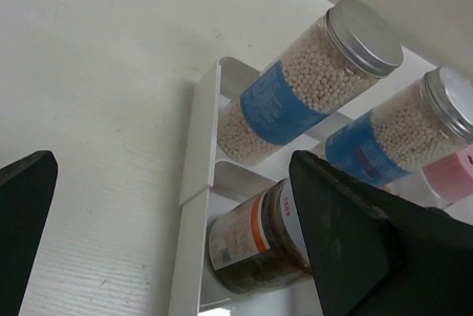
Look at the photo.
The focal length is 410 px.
By how much, and which way, is the blue-labelled jar at 349,50 off to the side of the gripper?
Options: 10.7 cm right | 10.7 cm left
10.7 cm right
20 cm forward along the gripper axis — would that still leave it short of the blue-labelled jar at 349,50?
Options: Yes | No
No
